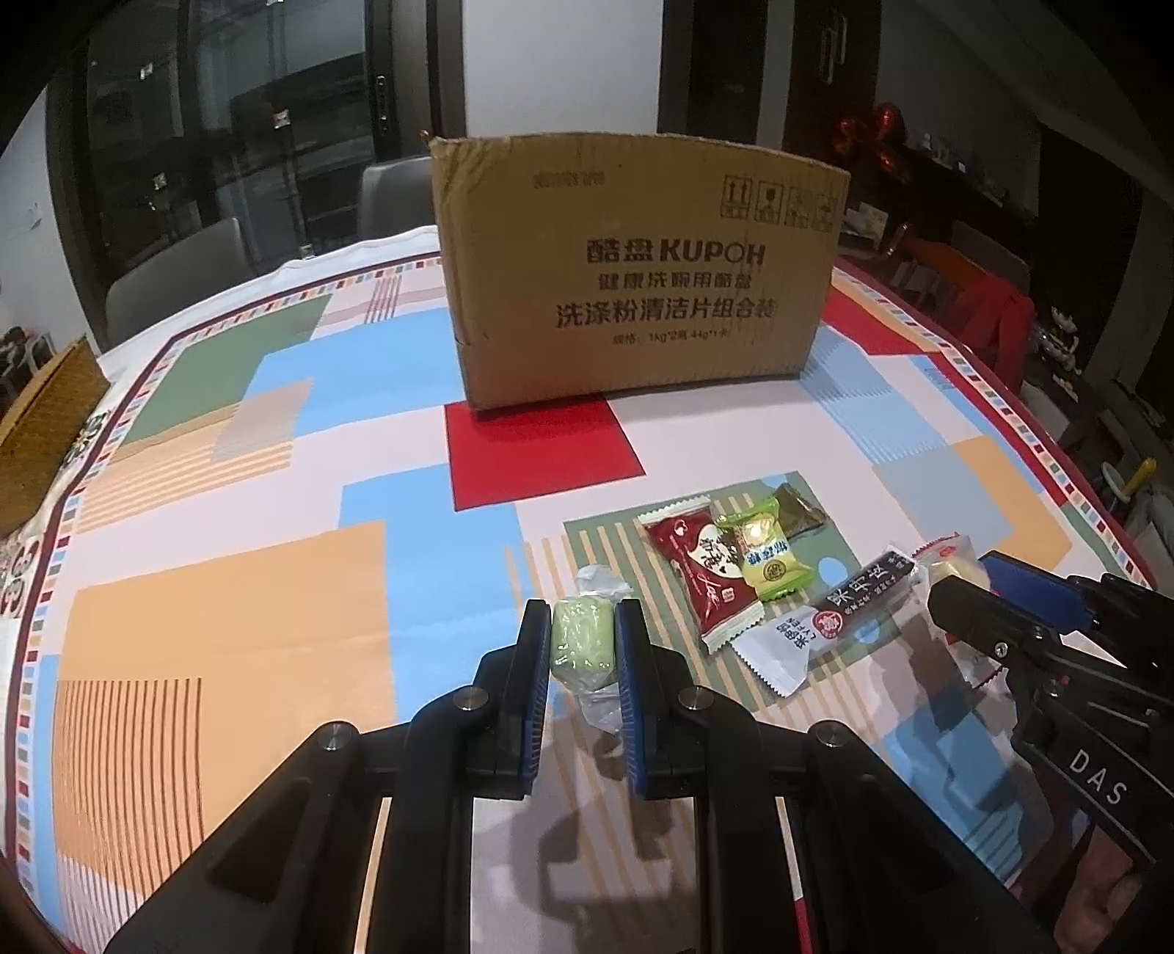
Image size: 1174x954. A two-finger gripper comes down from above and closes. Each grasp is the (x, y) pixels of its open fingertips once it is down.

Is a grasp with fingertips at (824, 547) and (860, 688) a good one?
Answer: Yes

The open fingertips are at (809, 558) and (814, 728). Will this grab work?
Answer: Yes

